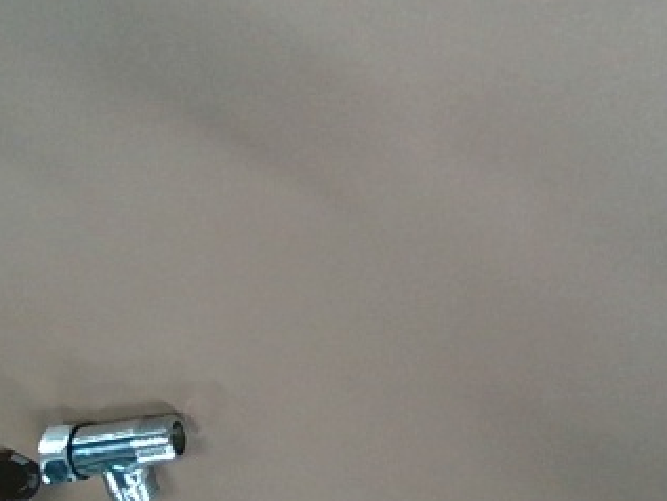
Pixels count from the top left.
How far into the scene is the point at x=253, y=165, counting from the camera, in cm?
30.9 cm

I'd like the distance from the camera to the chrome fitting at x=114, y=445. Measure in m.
0.341 m

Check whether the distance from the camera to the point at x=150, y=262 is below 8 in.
Nope

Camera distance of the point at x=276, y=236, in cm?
31.7 cm

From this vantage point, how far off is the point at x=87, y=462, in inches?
13.5 in

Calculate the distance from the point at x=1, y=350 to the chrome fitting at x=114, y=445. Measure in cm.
6.6 cm

